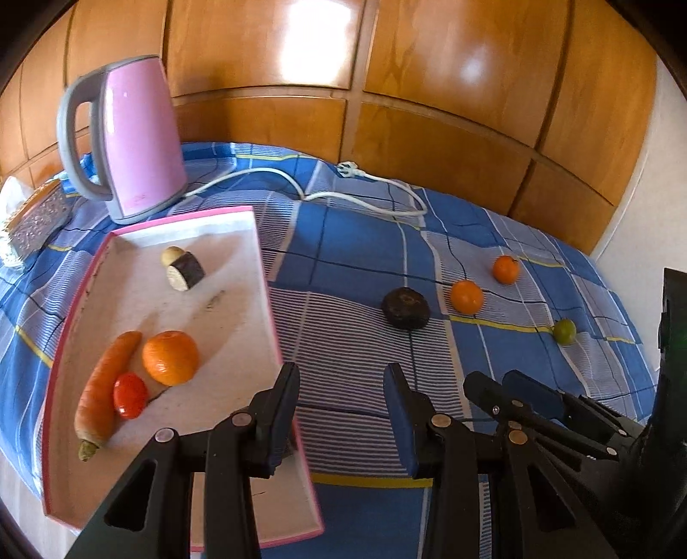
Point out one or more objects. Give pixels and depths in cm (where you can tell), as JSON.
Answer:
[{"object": "big orange", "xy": [171, 358], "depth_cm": 13.7}, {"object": "small tan round fruit", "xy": [171, 255], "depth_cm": 21.3}, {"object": "small red tomato", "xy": [130, 394], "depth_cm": 12.1}, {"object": "pink-edged white tray", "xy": [232, 308], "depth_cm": 20.8}, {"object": "blue checked tablecloth", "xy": [357, 240], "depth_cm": 29.7}, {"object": "long orange carrot", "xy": [104, 390]}]

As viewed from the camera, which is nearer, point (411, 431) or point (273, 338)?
point (411, 431)

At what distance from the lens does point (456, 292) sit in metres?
0.247

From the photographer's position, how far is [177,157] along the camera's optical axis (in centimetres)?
29.4

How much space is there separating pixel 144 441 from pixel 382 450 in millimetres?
159

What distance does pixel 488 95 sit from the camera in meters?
0.317

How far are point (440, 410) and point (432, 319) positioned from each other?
0.094m

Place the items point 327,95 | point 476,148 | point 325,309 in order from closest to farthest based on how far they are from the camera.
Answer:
point 325,309 < point 327,95 < point 476,148

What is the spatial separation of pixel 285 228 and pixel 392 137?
0.936 ft

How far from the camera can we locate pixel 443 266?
29.5cm

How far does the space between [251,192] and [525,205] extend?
56.5 centimetres

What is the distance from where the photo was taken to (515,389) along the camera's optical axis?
15.5 centimetres

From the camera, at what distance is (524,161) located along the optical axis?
396 mm

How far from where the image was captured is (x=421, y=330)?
231mm

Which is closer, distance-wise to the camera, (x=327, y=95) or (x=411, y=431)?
(x=411, y=431)

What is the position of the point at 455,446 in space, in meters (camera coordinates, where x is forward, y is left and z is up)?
(0.062, -0.033, -0.043)

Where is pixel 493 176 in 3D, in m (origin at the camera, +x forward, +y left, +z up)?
(0.436, -0.315, 0.252)

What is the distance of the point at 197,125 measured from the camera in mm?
382
